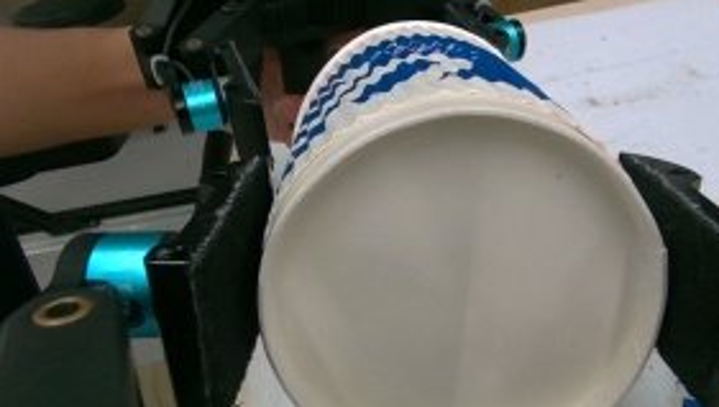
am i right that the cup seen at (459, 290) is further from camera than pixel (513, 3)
no
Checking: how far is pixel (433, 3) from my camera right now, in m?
It's about 0.204 m away.
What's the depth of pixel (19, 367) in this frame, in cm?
Somewhere near 5.9 cm.
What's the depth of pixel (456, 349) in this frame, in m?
It's about 0.081 m away.
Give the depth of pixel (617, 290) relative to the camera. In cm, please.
Somewhere near 7.9 cm.
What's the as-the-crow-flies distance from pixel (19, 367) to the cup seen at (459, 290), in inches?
About 2.1 in apart.
